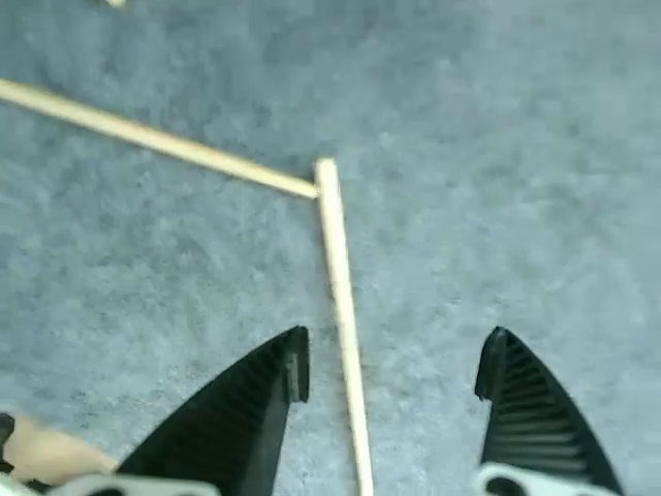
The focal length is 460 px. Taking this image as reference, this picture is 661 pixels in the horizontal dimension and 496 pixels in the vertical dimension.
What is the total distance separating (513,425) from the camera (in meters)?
0.089

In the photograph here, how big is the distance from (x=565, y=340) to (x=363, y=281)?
0.084m

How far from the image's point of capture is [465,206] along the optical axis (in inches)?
5.97

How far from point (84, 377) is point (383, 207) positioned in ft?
0.408

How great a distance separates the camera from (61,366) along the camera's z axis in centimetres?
16.7

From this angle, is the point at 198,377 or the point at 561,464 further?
the point at 198,377

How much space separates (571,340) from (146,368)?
16.0 cm

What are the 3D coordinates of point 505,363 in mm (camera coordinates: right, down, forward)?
(37, 26, 107)

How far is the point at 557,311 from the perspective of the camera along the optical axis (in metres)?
0.173

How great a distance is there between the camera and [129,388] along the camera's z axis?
0.173m

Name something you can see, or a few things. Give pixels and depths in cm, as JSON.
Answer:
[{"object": "chopstick", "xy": [341, 300], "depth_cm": 16.2}]

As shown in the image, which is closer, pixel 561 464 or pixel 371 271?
pixel 561 464

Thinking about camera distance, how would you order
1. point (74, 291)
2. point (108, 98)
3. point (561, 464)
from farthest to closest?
point (74, 291) → point (108, 98) → point (561, 464)

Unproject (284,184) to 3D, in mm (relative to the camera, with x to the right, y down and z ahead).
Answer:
(-17, -19, 140)

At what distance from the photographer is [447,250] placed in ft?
0.518

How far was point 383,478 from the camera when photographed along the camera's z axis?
8.06 inches

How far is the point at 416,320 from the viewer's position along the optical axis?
0.170m

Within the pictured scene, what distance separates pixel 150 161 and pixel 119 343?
68mm
